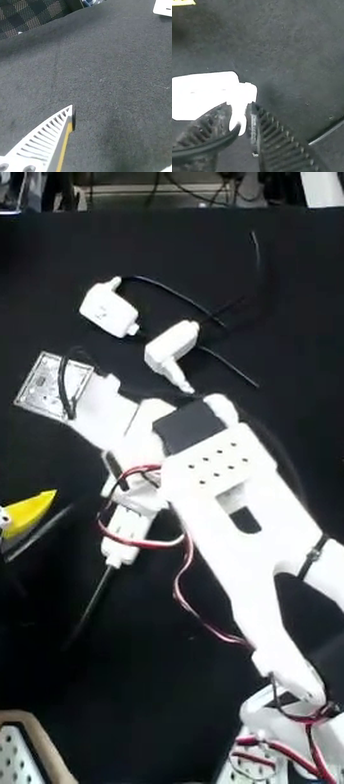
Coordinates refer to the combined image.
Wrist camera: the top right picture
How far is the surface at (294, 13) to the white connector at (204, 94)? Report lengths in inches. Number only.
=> 3.6
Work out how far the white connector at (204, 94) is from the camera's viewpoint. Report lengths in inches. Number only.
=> 5.9
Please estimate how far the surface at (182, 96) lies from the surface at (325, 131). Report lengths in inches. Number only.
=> 4.9
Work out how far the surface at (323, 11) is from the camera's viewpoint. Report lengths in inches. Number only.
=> 7.3
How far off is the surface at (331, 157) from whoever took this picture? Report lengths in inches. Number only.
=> 8.5
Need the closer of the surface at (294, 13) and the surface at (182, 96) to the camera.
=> surface at (182, 96)
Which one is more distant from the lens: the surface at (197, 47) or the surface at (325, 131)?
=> surface at (325, 131)
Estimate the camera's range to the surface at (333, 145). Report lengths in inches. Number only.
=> 8.4
